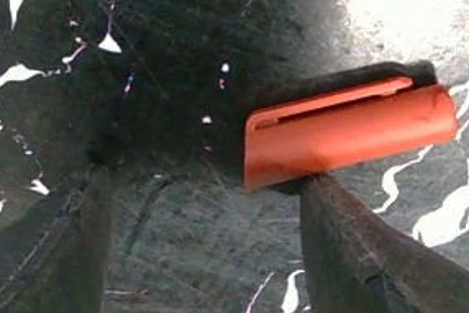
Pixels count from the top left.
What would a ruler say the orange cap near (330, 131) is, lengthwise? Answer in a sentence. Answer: The overall length of the orange cap near (330, 131) works out to 4.1 cm.
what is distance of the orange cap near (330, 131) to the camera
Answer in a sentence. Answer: The orange cap near (330, 131) is at a depth of 13.8 cm.
